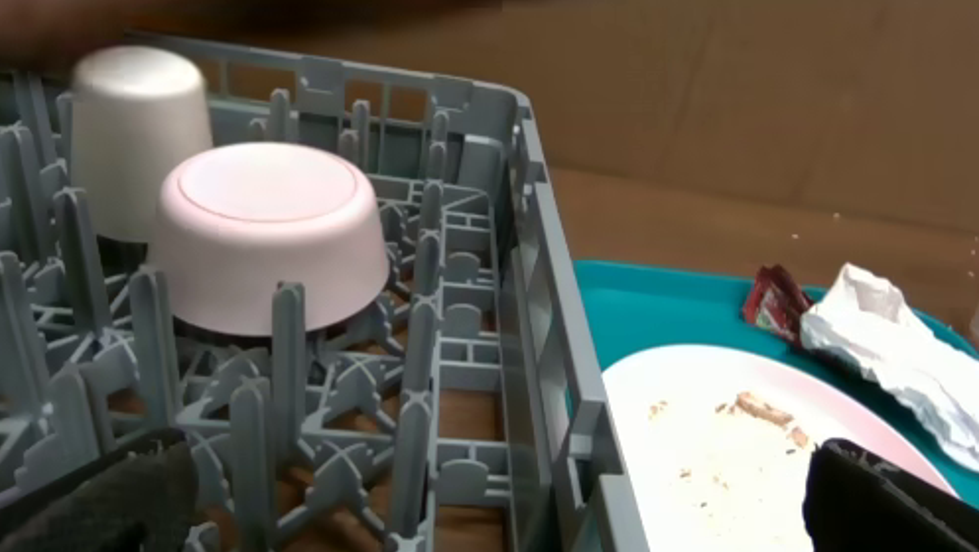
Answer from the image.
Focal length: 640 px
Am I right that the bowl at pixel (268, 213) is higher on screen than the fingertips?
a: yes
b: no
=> a
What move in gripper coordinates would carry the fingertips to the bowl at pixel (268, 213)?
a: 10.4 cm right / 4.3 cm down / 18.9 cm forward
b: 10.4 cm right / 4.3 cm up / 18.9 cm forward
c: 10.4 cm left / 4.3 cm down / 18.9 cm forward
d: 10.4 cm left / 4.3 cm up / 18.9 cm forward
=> c
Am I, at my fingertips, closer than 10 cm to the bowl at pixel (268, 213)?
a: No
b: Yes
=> a
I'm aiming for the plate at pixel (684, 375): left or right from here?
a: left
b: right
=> b
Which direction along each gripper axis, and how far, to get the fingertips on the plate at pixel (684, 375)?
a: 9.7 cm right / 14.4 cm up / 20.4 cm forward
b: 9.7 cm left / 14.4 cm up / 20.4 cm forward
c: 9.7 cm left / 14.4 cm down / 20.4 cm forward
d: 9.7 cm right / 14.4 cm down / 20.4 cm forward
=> d
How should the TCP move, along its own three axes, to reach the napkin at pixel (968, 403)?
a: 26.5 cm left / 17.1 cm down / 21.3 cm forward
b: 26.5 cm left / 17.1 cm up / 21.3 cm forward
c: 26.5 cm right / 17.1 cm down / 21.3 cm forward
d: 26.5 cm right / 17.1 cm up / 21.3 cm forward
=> c
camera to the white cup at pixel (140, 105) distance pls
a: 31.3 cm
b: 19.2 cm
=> a
